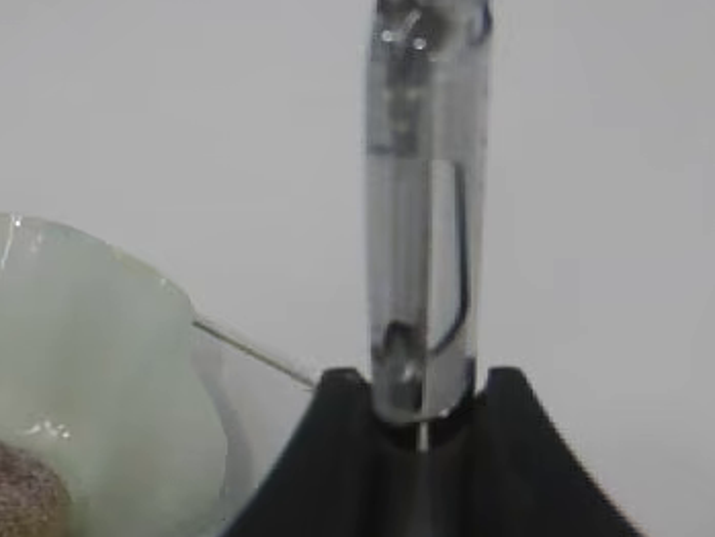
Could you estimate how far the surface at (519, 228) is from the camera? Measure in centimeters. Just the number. 45.7
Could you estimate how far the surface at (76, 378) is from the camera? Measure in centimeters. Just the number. 35.6
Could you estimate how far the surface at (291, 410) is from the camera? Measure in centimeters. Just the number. 37.4
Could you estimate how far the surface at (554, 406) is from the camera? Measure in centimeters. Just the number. 37.4
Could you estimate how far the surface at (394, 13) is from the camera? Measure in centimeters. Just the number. 8.6
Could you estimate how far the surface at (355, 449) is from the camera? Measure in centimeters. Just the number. 9.9
